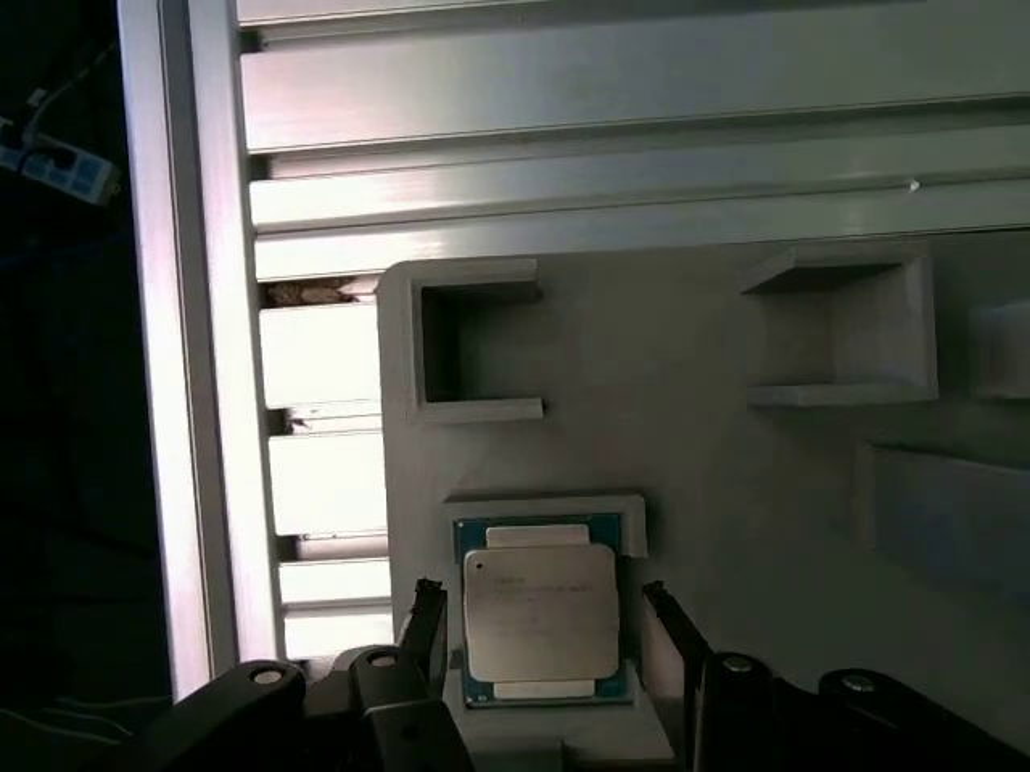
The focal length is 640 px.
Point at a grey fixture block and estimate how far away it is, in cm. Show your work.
Pixel: (845, 309)
Endpoints: (762, 328), (932, 319)
Apparent span = sqrt((932 - 762)^2 + (328 - 319)^2) = 170 px
Real span ≈ 4.7 cm
Distance = focal length * real span / apparent span = 640 * 4.7 / 170 = 17.7 cm
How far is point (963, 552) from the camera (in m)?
0.15
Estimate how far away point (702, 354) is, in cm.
18.9
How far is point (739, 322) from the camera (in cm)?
18.9
